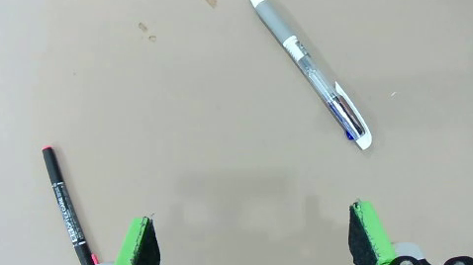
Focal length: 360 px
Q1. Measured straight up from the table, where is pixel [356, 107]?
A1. 0.0 cm

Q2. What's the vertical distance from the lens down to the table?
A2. 24.9 cm

